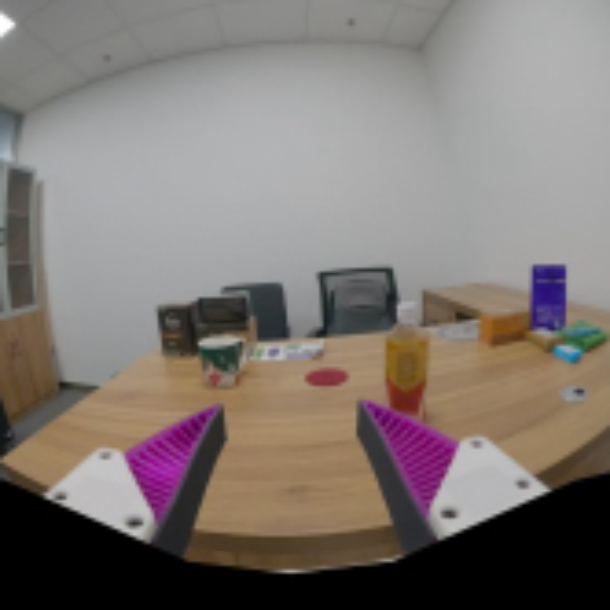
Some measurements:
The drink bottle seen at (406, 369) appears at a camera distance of 0.43 metres.
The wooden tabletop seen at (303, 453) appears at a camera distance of 0.40 metres.
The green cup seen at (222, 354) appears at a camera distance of 0.63 metres.
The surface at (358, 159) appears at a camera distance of 1.99 metres.
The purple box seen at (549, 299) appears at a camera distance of 0.70 metres.
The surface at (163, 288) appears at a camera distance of 2.03 metres.
